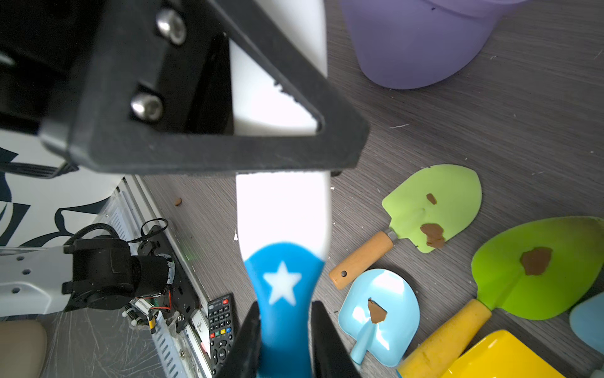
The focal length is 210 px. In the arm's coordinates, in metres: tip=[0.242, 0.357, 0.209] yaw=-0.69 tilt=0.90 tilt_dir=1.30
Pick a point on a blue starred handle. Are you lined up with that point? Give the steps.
Blue starred handle: pixel (284, 268)
Where the gripper would land if lowered vertically: (361, 286)
Gap right in the image ≈ 0.012 m, ignoring height (the point only appears left of the landing spot because of the viewpoint)
Gap up in the image ≈ 0.017 m
Image right, in the arm's axes = (cos(yaw), sin(yaw)) = (cos(-0.69), sin(-0.69)) = (0.771, -0.637)
Image up, in the arm's axes = (-sin(yaw), cos(yaw)) = (0.637, 0.771)
Move = gap right · image right + gap up · image up = 0.012 · (0.771, -0.637) + 0.017 · (0.637, 0.771) = (0.020, 0.005) m
New position = tip + move = (0.242, 0.357) + (0.020, 0.005) = (0.262, 0.362) m
Distance to move = √(0.020² + 0.005²) = 0.021 m
Lined up (within 0.02 m)? 0.021 ≥ 0.02, so no
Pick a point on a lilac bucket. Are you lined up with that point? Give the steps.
Lilac bucket: pixel (416, 40)
Where the gripper would land if lowered vertically: (361, 286)
Gap right in the image ≈ 0.088 m
Gap up in the image ≈ 0.218 m
Image right, in the arm's axes = (cos(yaw), sin(yaw)) = (cos(-0.69), sin(-0.69)) = (0.771, -0.637)
Image up, in the arm's axes = (-sin(yaw), cos(yaw)) = (0.637, 0.771)
Move = gap right · image right + gap up · image up = 0.088 · (0.771, -0.637) + 0.218 · (0.637, 0.771) = (0.207, 0.112) m
New position = tip + move = (0.242, 0.357) + (0.207, 0.112) = (0.449, 0.469) m
Distance to move = √(0.207² + 0.112²) = 0.235 m
Lined up (within 0.02 m)? 0.235 ≥ 0.02, so no
